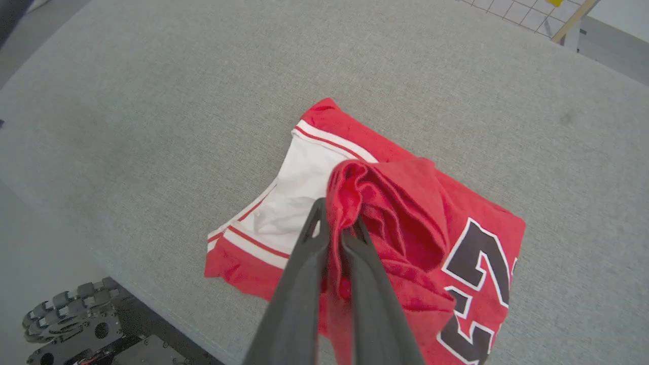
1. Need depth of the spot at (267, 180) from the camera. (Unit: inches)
Roughly 9.3 in.
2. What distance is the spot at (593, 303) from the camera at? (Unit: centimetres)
Around 19.7 cm.
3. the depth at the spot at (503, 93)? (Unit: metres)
It's roughly 0.263 m from the lens.
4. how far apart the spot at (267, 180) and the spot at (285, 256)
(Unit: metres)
Roughly 0.072 m in a straight line.
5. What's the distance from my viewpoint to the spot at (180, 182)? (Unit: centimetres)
I'd estimate 24.2 cm.
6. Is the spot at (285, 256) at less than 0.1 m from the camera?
no
